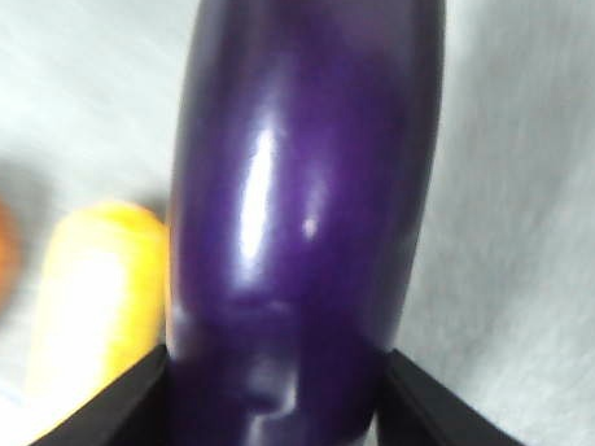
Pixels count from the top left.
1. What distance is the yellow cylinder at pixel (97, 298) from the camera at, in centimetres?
21.8 centimetres.
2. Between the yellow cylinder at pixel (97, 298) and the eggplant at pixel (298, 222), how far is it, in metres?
0.160 metres.
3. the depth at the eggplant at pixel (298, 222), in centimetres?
8.0 centimetres.
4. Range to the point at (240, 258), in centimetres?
8.2 centimetres.
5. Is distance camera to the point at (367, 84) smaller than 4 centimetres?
No.
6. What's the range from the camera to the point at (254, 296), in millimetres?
83 millimetres.
